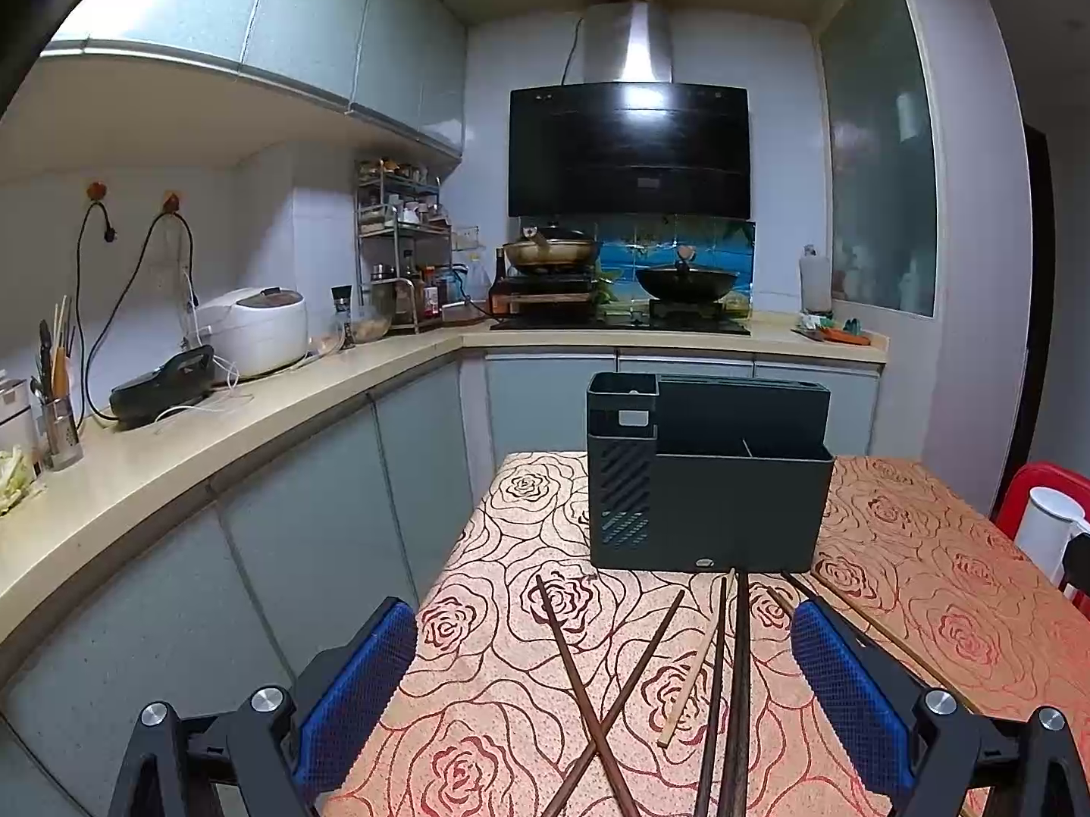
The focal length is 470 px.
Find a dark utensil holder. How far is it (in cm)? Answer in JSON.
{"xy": [704, 472], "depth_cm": 37.4}
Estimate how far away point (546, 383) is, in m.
1.26
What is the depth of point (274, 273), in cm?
97.6
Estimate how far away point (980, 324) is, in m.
0.78
